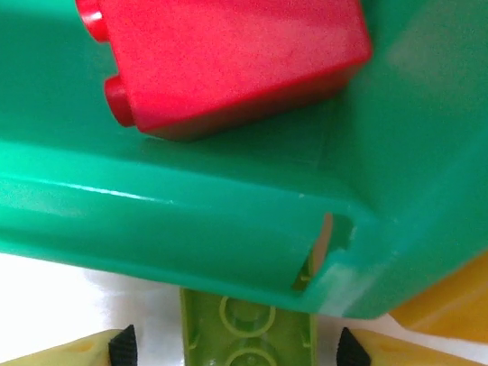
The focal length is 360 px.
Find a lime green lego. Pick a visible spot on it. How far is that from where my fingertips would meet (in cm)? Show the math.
Where the fingertips would meet: pixel (236, 346), depth: about 9.3 cm
Lime green lego: pixel (250, 352), depth: about 8.5 cm
Ahead = object depth - fingertip depth = 8.5 - 9.3 = -0.8 cm
Right of the fingertips: about 0.3 cm
Down from the fingertips: about -0.2 cm
Straight-line distance = sqrt(ahead^2 + right^2 + down^2) = sqrt((-0.8)^2 + 0.3^2 + (-0.2)^2) = 0.9 cm
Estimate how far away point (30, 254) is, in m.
0.060
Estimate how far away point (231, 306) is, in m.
0.085
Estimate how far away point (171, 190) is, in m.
0.048
